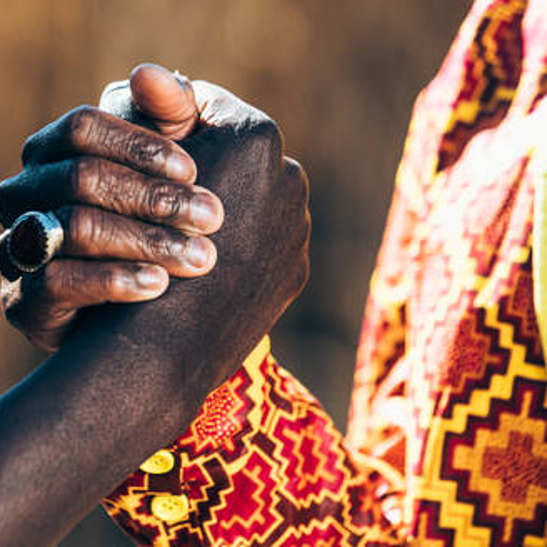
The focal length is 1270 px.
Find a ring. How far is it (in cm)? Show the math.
Position in the image: (32, 242)
Endpoints: (7, 276), (54, 214)
Apparent span = sqrt((54 - 7)^2 + (276 - 214)^2) = 78 px
Actual span ≈ 2.4 cm
Distance from the camera = focal length * actual span / apparent span = 1270 * 2.4 / 78 = 39.1 cm
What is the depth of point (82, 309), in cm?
40.5
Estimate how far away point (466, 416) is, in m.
0.439
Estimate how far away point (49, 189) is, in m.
0.399
